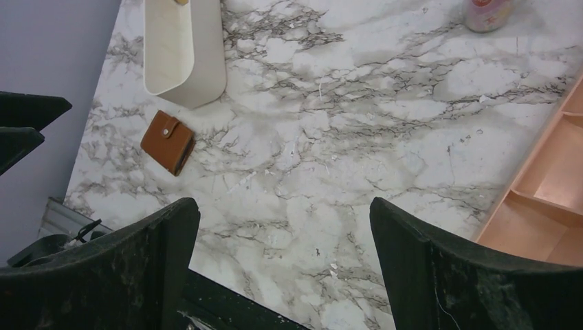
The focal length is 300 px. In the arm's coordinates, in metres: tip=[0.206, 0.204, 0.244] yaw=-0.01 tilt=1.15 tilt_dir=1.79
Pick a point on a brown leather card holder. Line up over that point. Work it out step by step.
Brown leather card holder: at (166, 144)
Where the gripper would land: (377, 220)
Offset right in the image ~ -0.335 m
Offset up in the image ~ 0.134 m
Image right, in the arm's axes = (cos(yaw), sin(yaw)) = (cos(-0.01), sin(-0.01)) = (1.000, -0.010)
Image up, in the arm's axes = (-sin(yaw), cos(yaw)) = (0.010, 1.000)
Move = offset right * image right + offset up * image up = -0.335 * (1.000, -0.010) + 0.134 * (0.010, 1.000) = (-0.334, 0.137) m
Target = tip + move = (0.206, 0.204) + (-0.334, 0.137) = (-0.128, 0.341) m
Length of the move = sqrt((-0.334)**2 + 0.137**2) = 0.361 m
Lined up already (within 0.02 m)? 0.361 >= 0.02, so no
